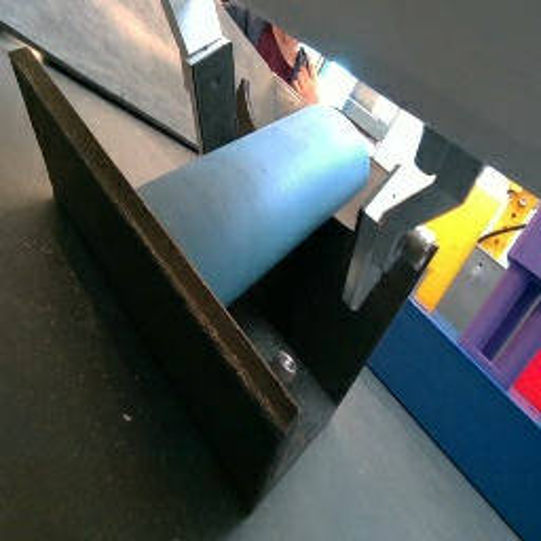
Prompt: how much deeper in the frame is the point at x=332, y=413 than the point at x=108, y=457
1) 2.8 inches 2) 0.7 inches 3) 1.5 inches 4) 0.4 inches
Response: 1)

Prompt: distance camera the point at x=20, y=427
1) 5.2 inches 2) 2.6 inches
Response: 2)

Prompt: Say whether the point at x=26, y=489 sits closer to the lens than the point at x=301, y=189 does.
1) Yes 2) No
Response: 1)

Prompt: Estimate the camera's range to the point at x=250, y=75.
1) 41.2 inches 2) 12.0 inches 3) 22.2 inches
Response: 3)

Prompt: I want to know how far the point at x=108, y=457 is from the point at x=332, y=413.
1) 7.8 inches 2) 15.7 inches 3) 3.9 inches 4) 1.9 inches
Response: 3)

